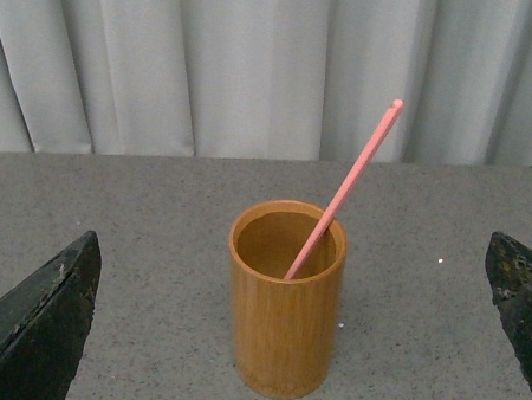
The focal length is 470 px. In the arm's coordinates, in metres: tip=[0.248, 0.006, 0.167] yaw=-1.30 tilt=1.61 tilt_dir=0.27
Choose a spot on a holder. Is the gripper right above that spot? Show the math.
Holder: at (286, 296)
Spot straight below the gripper: below the picture
Gap right in the picture ≈ 0.013 m
Gap up in the picture ≈ 0.132 m
Picture right, in the arm's axes = (cos(yaw), sin(yaw)) = (cos(-1.30), sin(-1.30)) = (0.267, -0.964)
Picture up, in the arm's axes = (-sin(yaw), cos(yaw)) = (0.964, 0.267)
Move = gap right · picture right + gap up · picture up = 0.013 · (0.267, -0.964) + 0.132 · (0.964, 0.267) = (0.131, 0.023) m
Target = tip + move = (0.248, 0.006) + (0.131, 0.023) = (0.379, 0.029) m
Distance to move = √(0.131² + 0.023²) = 0.133 m
Lined up (within 0.02 m)? 0.133 ≥ 0.02, so no
